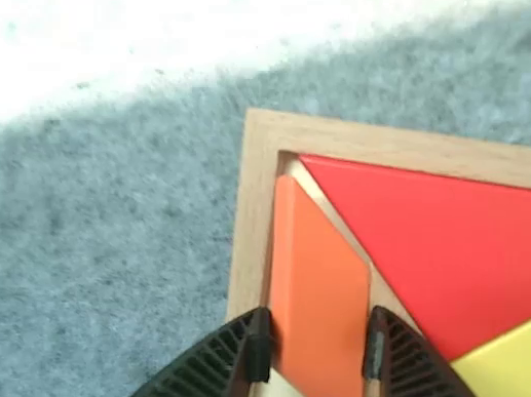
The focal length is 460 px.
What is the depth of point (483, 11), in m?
0.111
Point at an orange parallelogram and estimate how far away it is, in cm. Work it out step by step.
Position in the image: (316, 285)
Edge pixels: (268, 305), (367, 311)
Apparent span = sqrt((367 - 268)**2 + (311 - 305)**2) = 99 px
True span ~ 2.7 cm
Depth = focal length * true span / apparent span = 460 * 2.7 / 99 = 12.5 cm
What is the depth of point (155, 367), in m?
0.156
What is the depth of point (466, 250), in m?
0.118
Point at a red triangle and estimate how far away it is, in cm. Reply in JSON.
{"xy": [445, 244], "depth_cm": 11.8}
